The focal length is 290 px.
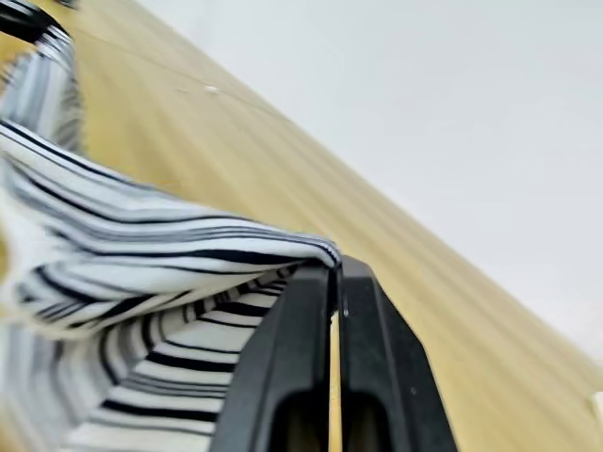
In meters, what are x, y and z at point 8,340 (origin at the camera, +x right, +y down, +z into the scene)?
(-0.146, 0.049, 0.139)

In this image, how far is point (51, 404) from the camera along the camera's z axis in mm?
132

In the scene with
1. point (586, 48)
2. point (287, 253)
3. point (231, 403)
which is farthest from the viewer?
point (586, 48)

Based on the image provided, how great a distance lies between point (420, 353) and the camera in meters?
0.061

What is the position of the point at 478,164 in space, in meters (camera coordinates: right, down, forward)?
(0.369, -0.165, 0.607)

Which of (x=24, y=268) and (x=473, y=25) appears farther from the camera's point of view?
(x=473, y=25)

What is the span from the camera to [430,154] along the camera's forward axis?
0.660 metres

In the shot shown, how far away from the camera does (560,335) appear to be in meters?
0.572

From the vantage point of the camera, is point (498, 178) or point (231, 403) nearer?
point (231, 403)

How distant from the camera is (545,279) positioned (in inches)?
22.01

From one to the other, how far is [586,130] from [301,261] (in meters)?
0.684

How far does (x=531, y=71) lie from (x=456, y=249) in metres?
0.371

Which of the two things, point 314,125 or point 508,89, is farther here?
point 314,125

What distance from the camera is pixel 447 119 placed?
635 mm

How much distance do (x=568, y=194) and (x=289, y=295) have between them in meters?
0.677

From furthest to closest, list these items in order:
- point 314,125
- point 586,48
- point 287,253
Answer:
1. point 314,125
2. point 586,48
3. point 287,253

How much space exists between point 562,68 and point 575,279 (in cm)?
39.2

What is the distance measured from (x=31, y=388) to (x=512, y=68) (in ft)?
2.632

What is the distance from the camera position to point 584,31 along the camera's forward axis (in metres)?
0.488

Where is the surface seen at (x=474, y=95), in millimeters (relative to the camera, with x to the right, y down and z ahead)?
(358, -308, 602)

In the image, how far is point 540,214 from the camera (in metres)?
0.552

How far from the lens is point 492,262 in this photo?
609 millimetres

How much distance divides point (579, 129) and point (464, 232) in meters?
0.263
